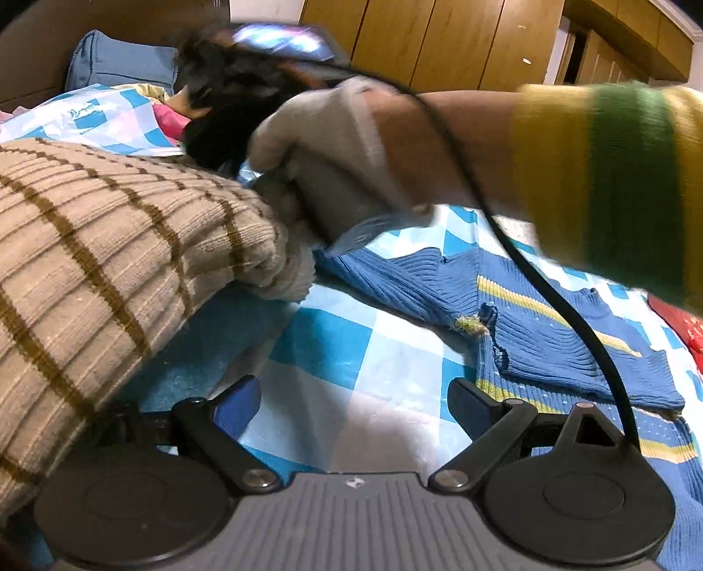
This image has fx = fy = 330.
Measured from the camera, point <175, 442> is 3.3 in away.
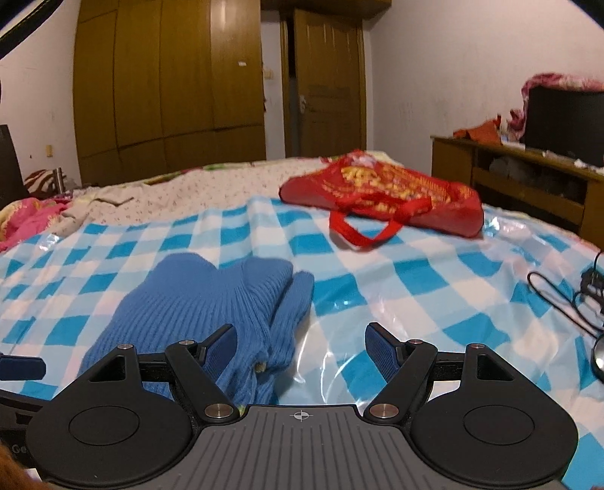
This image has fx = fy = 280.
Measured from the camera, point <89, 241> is 18.2 in away.
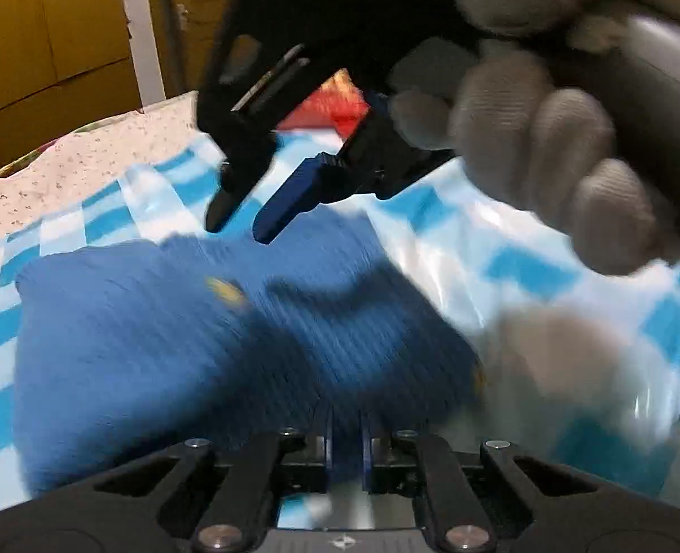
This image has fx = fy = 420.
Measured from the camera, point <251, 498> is 2.7 in away.
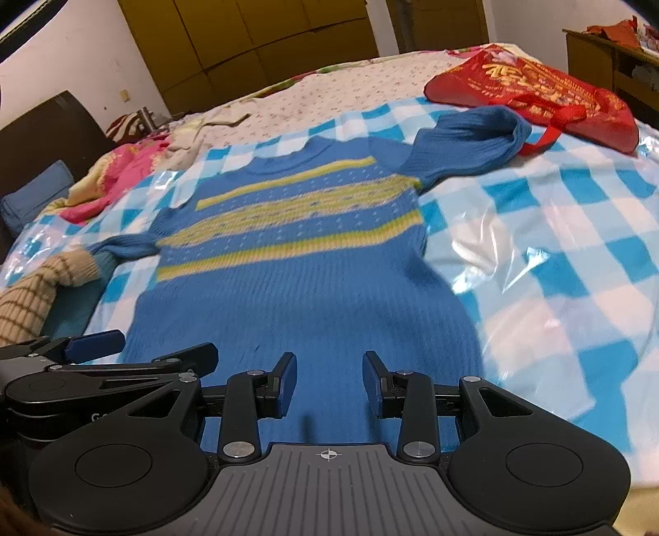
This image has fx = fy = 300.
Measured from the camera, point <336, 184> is 15.6 in away.
